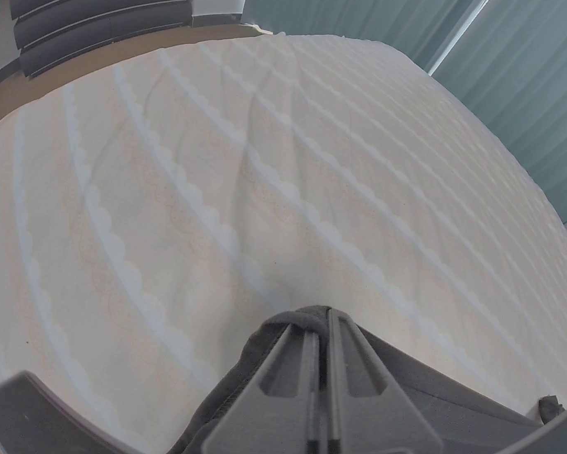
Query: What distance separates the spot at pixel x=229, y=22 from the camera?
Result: 52.3 inches
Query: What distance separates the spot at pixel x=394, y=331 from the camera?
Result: 6.6 inches
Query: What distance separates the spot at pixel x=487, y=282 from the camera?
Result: 8.6 inches
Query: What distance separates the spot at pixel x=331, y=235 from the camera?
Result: 7.8 inches
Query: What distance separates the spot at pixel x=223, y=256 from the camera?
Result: 6.5 inches
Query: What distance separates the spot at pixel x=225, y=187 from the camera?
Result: 7.6 inches
